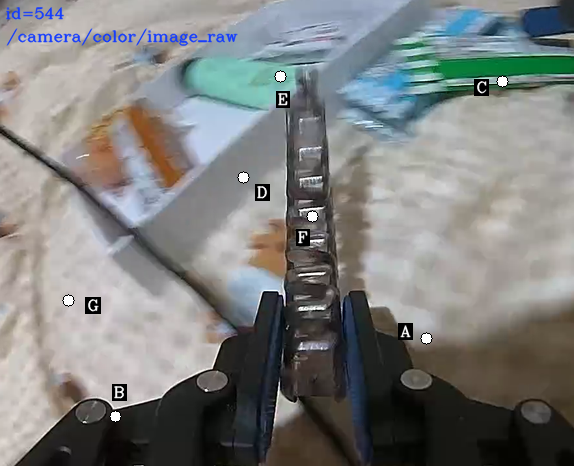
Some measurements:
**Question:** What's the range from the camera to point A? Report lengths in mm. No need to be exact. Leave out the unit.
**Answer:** 132

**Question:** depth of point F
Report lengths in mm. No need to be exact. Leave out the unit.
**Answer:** 139

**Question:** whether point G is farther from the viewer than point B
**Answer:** Yes.

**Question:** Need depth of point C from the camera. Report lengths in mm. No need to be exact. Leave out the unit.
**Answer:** 192

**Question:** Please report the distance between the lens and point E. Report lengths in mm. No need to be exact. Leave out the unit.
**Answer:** 280

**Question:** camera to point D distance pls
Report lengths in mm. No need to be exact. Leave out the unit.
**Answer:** 194

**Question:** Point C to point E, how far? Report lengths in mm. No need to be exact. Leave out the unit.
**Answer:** 158

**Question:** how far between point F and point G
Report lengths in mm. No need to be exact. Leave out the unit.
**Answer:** 203

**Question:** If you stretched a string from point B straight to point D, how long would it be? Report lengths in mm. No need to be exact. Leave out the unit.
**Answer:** 139

